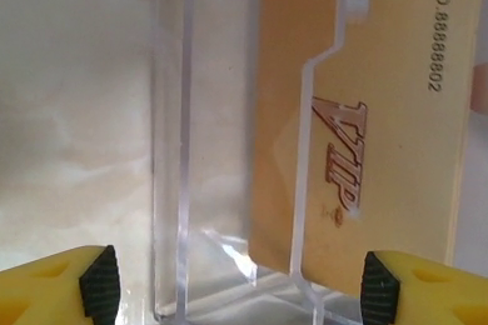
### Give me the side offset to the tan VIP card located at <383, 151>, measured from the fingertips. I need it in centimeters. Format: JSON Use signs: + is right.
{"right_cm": 3.4}

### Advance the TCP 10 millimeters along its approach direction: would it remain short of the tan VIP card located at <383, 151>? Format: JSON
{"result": true}

